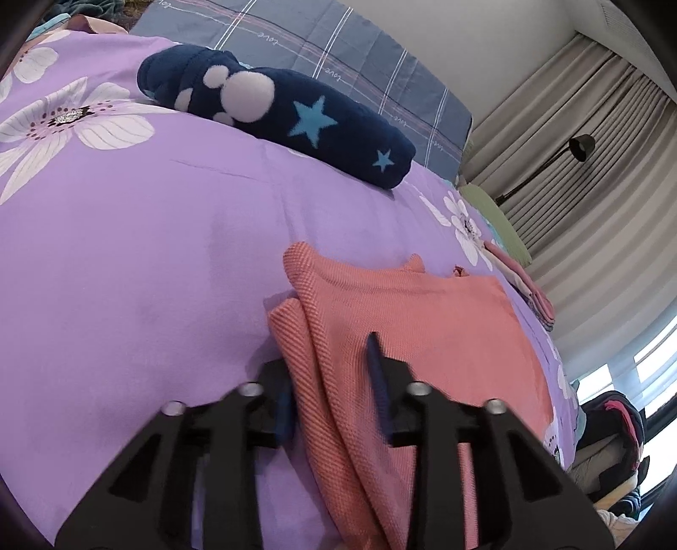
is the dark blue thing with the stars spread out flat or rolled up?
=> rolled up
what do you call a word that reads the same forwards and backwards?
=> it's called a palindrome.
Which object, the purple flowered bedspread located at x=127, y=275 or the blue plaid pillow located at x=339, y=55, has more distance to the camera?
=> The blue plaid pillow
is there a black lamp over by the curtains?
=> yes, there's a black lamp in front of the curtains.
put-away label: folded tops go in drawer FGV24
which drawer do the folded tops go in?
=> drawer FGV24
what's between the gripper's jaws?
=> a coral pink cloth
